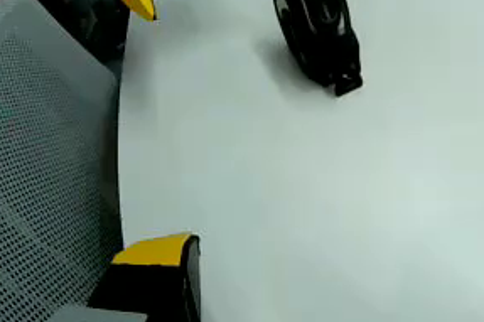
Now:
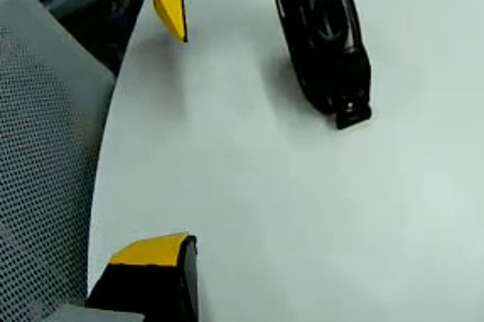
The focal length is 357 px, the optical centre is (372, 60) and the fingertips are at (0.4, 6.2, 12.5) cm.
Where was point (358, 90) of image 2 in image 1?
[350, 64]
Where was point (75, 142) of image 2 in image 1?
[88, 140]
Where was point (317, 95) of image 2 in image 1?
[317, 71]
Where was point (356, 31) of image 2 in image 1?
[346, 16]
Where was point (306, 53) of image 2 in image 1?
[306, 35]
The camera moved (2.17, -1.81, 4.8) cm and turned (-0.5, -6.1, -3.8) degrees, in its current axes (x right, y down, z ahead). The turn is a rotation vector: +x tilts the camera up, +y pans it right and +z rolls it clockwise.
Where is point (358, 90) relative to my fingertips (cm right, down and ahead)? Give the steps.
In image 1: (350, 64)
Lens distortion: small
Without the rotation = (350, 64) rotated by (0.5, 6.1, 3.8) degrees = (388, 61)
Disparity in x = 388 - 358 = 30 px
Pixels from centre = 388 - 372 = 16 px
Depth = (focal length * move right - pixels from centre * move ahead) / disparity = (357 * 2.17 - 16 * 4.8) / 30 = (774.69 - 76.8) / 30 = 697.89 / 30 = 23.3 cm
Right of the camera = (x - centre x) * depth / focal length = (358 - 372) * 23.3 / 357 = -0.9 cm
Down from the camera = (y - centre y) * depth / focal length = (90 - 60) * 23.3 / 357 = 2.0 cm
From the fingertips = (right, down, depth) - fingertips = (-0.9, 2.0, 23.3) - (0.4, 6.2, 12.5) = (-1.3, -4.2, 10.8) cm
Between the fingers? no
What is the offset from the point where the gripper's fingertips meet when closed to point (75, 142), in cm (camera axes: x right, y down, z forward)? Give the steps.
In image 1: (88, 140)
Lens distortion: too large to triangulate
Depth by eye ~ 21.6 cm
Right of the camera ~ -24.9 cm
Down from the camera ~ 6.8 cm
From the fingertips = (right, down, depth) - fingertips = (-24.9, 6.8, 21.6) - (0.4, 6.2, 12.5) = (-25.3, 0.6, 9.1) cm
Between the fingers? no
